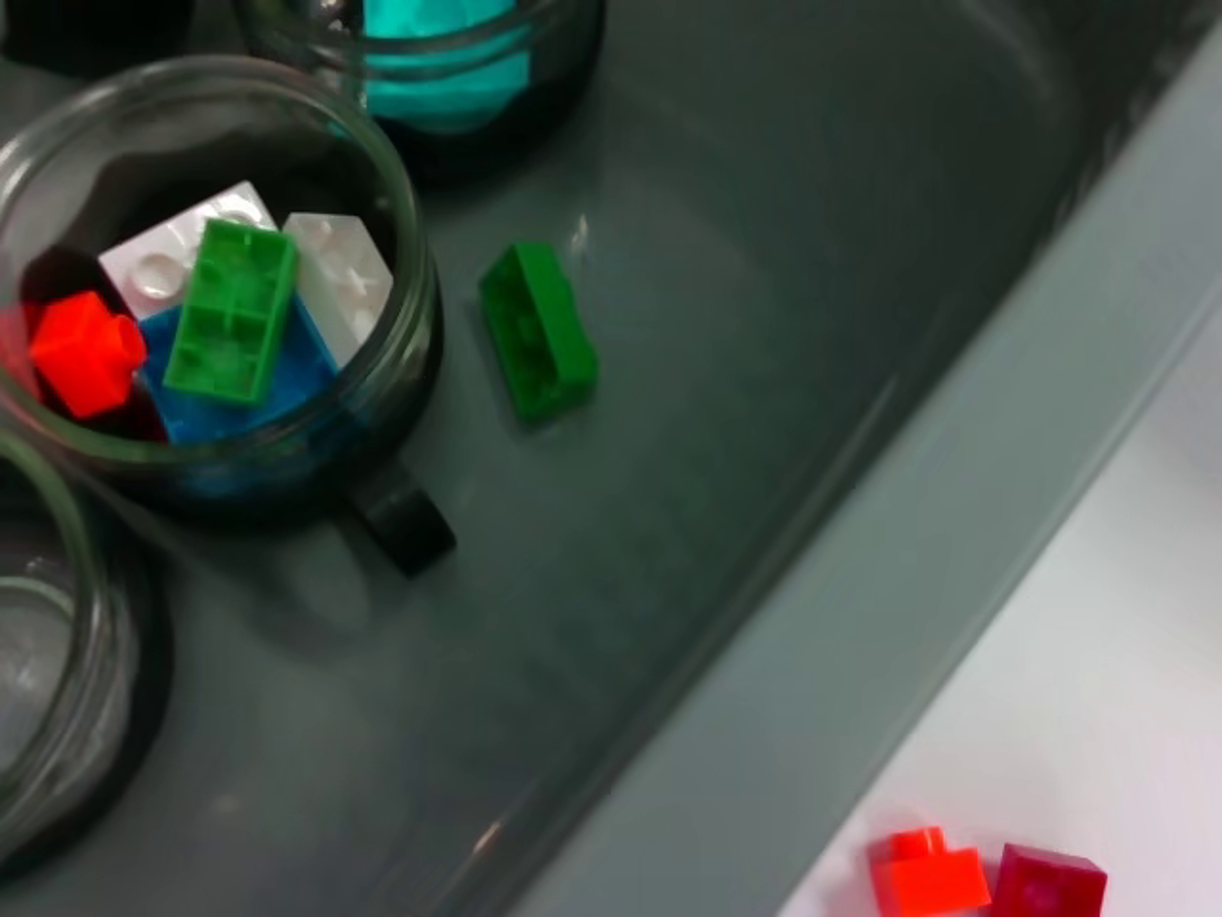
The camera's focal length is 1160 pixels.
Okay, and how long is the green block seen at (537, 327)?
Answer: around 3.3 centimetres
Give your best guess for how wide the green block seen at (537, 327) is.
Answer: That'd be about 1.9 centimetres.
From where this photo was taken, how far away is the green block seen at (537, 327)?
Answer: Depth: 22.6 centimetres.
